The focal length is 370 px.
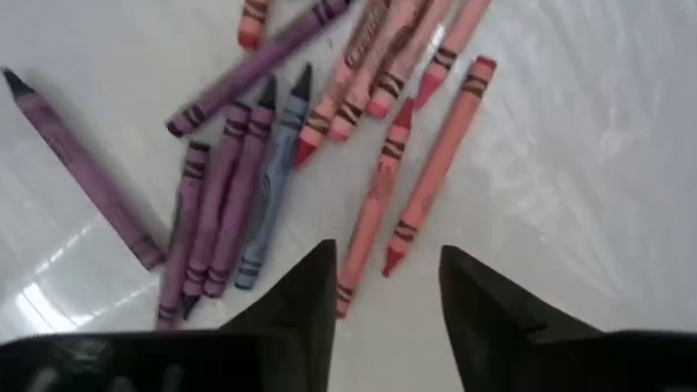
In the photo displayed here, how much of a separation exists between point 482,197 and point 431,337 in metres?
0.062

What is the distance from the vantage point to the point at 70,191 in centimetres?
14.9

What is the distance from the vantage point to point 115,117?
0.145 metres

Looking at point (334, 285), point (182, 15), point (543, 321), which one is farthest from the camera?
point (182, 15)

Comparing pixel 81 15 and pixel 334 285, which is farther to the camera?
pixel 81 15

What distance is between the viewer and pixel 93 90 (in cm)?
14.3

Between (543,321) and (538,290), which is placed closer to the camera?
(543,321)

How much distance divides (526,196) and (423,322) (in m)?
0.066

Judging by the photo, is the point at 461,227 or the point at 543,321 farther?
the point at 461,227

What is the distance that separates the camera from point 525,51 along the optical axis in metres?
0.139

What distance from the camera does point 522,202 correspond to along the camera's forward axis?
0.146m

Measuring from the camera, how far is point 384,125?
14.4 cm

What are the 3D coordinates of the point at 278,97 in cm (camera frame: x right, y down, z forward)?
(-2.6, -3.8, 14.3)

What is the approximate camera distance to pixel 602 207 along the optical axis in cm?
14.4

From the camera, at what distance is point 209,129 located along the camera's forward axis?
14.6cm

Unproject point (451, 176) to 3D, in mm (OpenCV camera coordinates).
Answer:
(40, -8, 146)

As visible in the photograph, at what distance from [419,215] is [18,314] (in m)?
0.172

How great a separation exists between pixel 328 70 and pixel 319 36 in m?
0.013

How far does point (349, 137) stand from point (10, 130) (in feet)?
0.431

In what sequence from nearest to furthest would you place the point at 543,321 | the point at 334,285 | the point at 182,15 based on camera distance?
the point at 543,321 < the point at 334,285 < the point at 182,15

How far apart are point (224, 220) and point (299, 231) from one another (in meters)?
0.029

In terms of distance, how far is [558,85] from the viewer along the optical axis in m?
0.139

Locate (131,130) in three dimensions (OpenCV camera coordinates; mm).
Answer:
(-84, -25, 146)
